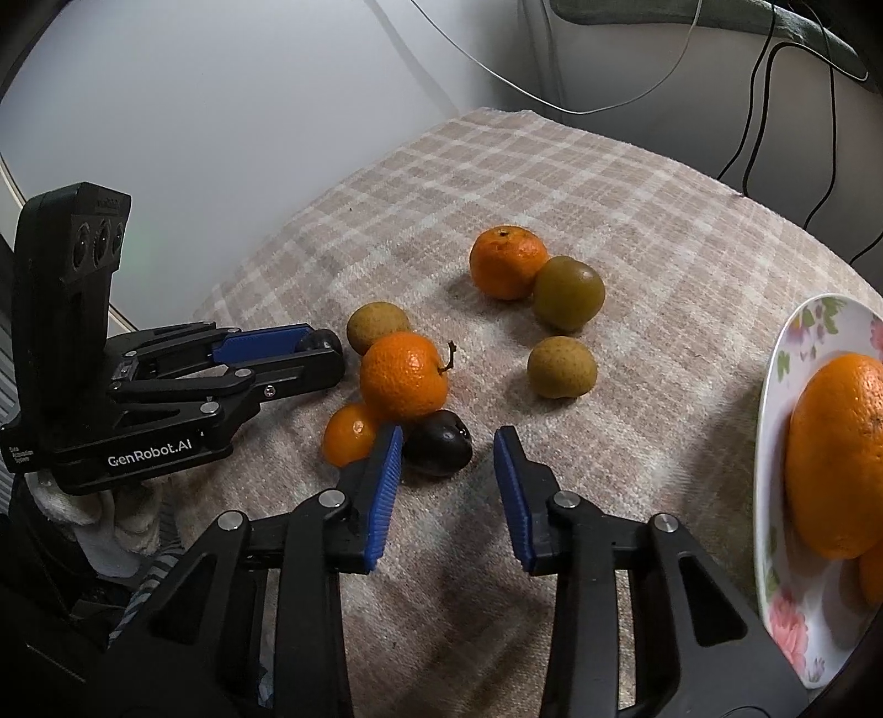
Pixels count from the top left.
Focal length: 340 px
Prompt: Depth reading at the big orange at x=507, y=255? Give it in inches.
Response: 5.8 inches

Prompt: is the dark fruit at x=436, y=447 over 2.1 inches wide
Answer yes or no.
Response: no

